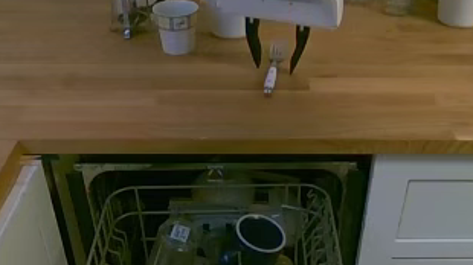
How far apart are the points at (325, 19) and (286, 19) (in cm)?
6.4
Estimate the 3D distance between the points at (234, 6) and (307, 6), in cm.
12.1
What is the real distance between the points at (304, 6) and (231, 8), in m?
0.121
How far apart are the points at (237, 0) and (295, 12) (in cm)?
9.5
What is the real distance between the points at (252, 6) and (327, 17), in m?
0.121
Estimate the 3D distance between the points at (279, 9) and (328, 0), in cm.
8.1
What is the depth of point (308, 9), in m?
0.925
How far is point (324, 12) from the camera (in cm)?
92.0
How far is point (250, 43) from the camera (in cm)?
100.9
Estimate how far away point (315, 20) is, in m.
0.934
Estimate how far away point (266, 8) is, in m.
0.946
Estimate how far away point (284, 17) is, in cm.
94.7
